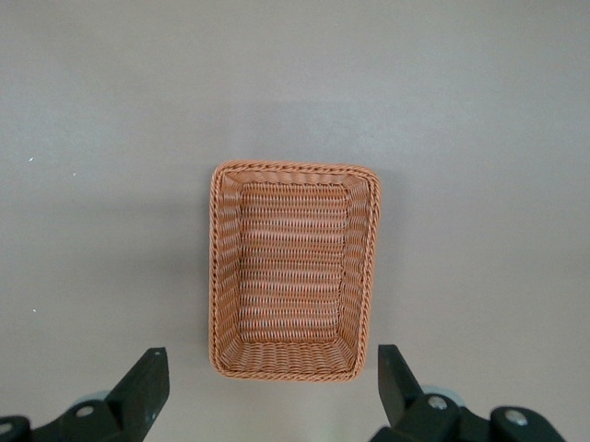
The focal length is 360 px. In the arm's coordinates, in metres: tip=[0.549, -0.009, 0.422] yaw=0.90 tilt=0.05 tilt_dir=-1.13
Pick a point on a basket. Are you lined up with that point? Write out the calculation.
Basket: pixel (293, 232)
Going straight down, the gripper lands at: (293, 218)
Error right in the picture: about 0.000 m
Error up in the picture: about -0.023 m
Picture right, in the arm's axes = (cos(yaw), sin(yaw)) = (cos(0.90), sin(0.90)) = (0.622, 0.783)
Picture up, in the arm's axes = (-sin(yaw), cos(yaw)) = (-0.783, 0.622)
Move = error right * picture right + error up * picture up = 0.000 * (0.622, 0.783) + (-0.023) * (-0.783, 0.622) = (0.018, -0.014) m
Target = tip + move = (0.549, -0.009) + (0.018, -0.014) = (0.567, -0.023) m
Length of the move = sqrt(0.018^2 + (-0.014)^2) = 0.023 m
Lined up (within 0.02 m)? 0.023 >= 0.02, so no
